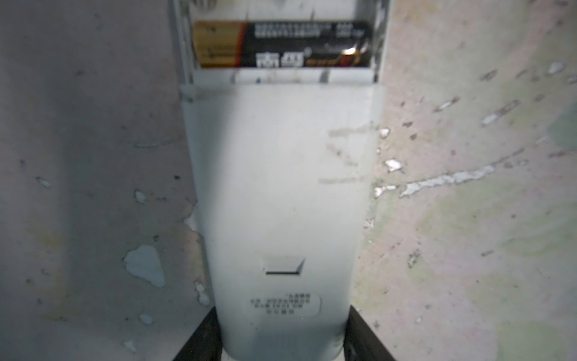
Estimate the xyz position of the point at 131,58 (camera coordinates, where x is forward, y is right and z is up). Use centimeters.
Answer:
(6.2, -4.6, 4.0)

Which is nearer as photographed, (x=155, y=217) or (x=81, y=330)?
(x=155, y=217)

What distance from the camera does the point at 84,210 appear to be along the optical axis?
0.08m

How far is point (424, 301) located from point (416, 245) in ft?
0.10

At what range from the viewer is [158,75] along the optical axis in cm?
6.4

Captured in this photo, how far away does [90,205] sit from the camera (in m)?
0.08

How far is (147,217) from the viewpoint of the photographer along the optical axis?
82mm

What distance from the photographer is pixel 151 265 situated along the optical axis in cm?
9.0

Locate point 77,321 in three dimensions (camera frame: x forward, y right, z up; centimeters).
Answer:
(10.4, -10.5, -6.0)

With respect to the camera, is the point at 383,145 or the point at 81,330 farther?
the point at 81,330

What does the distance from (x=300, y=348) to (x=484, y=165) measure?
0.311 feet

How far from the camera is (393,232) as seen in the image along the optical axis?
0.270ft

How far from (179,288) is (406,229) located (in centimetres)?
10.3

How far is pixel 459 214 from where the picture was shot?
7.9 centimetres

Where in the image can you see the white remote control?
[281, 187]

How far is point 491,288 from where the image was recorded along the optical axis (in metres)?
0.09
